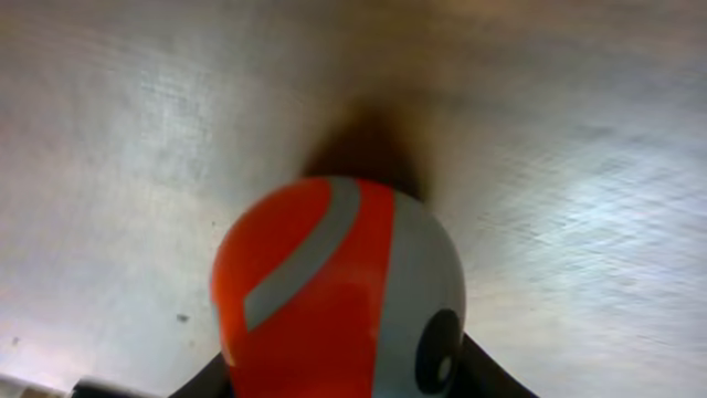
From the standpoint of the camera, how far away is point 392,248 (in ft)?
0.20

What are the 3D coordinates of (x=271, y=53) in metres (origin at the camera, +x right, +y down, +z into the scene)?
(-0.018, -0.031, 0.076)

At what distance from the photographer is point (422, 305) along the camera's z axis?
61 mm

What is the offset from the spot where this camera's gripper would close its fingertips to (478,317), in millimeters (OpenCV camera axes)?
(42, 5, 23)

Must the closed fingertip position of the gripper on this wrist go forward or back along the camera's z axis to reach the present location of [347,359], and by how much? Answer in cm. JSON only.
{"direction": "back", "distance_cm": 3.9}

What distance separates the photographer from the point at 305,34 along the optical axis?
72 millimetres

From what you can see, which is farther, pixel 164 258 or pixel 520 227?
pixel 164 258

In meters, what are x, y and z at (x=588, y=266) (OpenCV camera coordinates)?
(0.062, 0.018, 0.094)

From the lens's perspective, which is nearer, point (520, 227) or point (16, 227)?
point (520, 227)

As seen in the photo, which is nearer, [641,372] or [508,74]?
[508,74]

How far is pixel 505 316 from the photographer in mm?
114

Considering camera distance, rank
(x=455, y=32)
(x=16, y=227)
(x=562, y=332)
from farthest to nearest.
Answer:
(x=16, y=227) > (x=562, y=332) > (x=455, y=32)

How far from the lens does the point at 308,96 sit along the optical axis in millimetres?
80

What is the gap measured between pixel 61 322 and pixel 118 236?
0.11 metres

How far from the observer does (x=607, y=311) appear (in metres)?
0.10

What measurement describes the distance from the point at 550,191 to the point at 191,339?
0.17 meters

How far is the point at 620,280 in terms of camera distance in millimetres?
95

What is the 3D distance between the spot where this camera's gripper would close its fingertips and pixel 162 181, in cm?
7.0

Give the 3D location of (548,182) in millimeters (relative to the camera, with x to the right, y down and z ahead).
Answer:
(44, -4, 81)

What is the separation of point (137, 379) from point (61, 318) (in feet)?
0.23

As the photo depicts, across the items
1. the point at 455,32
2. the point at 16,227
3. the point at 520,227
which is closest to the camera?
the point at 455,32

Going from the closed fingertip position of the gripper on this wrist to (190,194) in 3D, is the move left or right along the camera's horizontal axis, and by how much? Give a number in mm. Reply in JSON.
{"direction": "left", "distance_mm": 49}

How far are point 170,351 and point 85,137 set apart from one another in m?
0.13

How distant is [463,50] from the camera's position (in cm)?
6.8

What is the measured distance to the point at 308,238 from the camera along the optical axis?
6.0 centimetres

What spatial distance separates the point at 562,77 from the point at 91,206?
5.63 inches

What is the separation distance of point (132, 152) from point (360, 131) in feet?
0.22
